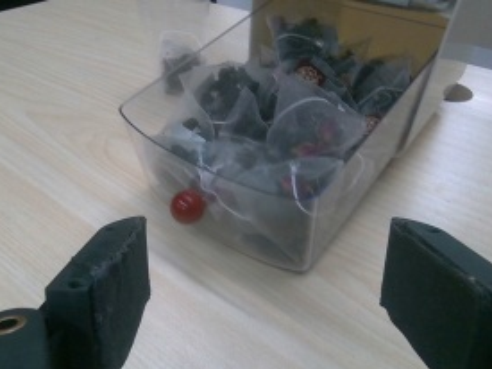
Jaw opening for the small red ball in cm? Just the number.
Answer: 1.7
